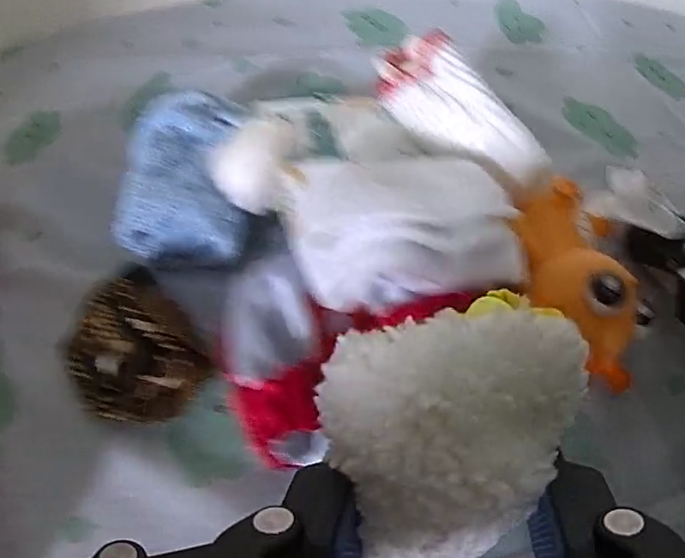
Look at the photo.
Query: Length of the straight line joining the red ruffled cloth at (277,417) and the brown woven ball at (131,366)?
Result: Approximately 0.069 m
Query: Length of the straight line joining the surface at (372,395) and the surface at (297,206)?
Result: Approximately 0.097 m
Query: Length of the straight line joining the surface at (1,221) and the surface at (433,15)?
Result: Approximately 0.363 m
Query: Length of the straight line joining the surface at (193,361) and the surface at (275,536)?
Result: Approximately 0.123 m
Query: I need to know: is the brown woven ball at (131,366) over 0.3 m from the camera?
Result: No
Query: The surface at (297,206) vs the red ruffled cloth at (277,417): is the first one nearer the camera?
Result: No
